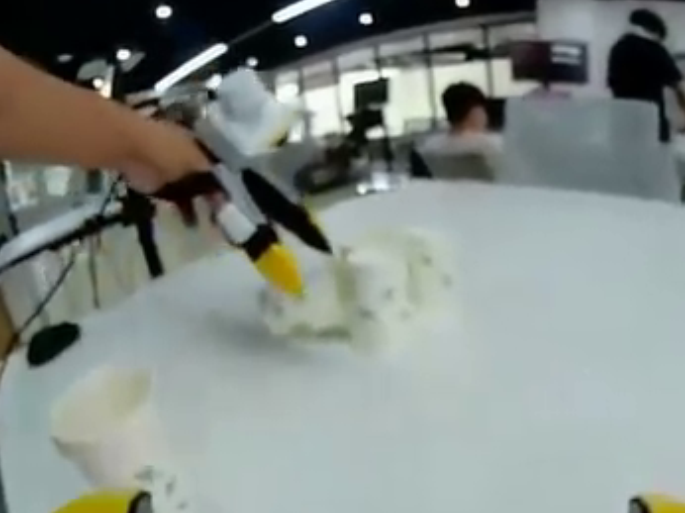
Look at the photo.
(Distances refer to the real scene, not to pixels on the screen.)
Euclidean point (x=335, y=145)–point (x=624, y=502) = 586.8 cm.
point (x=159, y=452) distance to camera = 19.4 cm.
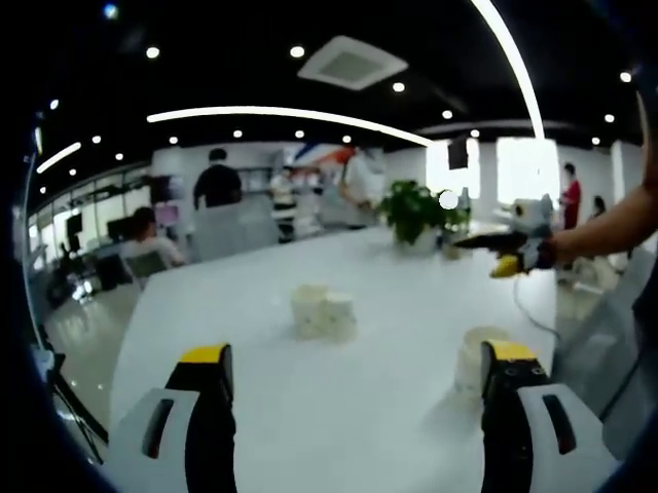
Euclidean point (x=302, y=140)–point (x=436, y=387) = 596.3 cm.
point (x=252, y=193) distance to camera = 449.3 cm.
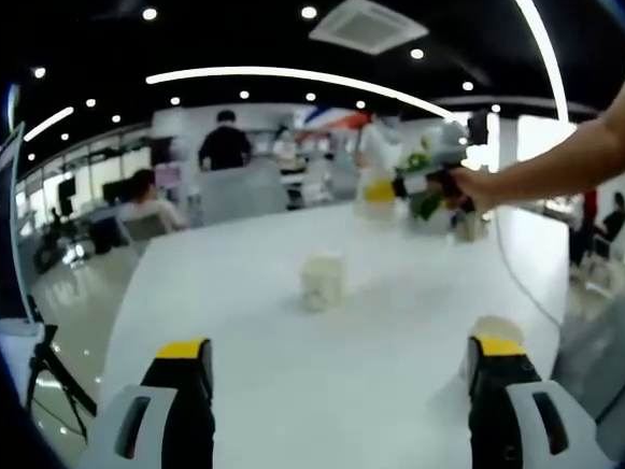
Euclidean point (x=284, y=283)–point (x=167, y=141) = 280.2 cm.
point (x=503, y=98) distance to camera = 263.9 cm.
